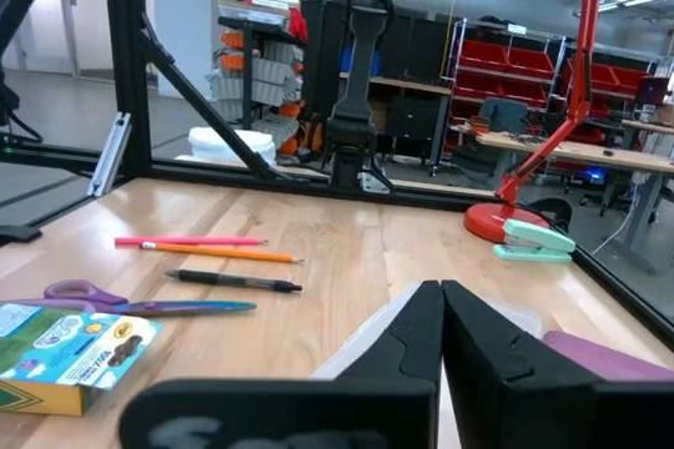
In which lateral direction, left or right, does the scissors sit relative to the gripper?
Left, no doubt.
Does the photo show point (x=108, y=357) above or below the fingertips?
Point (x=108, y=357) appears below the fingertips in the photo.
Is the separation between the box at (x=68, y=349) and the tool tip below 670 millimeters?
yes
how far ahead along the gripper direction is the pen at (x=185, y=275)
277 millimeters more.
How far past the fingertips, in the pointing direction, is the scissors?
226 millimeters from the fingertips.
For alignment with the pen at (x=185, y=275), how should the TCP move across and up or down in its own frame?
It's 232 millimeters to the left and 137 millimeters down in the gripper's frame.
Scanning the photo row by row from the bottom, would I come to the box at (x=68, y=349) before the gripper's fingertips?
Yes.
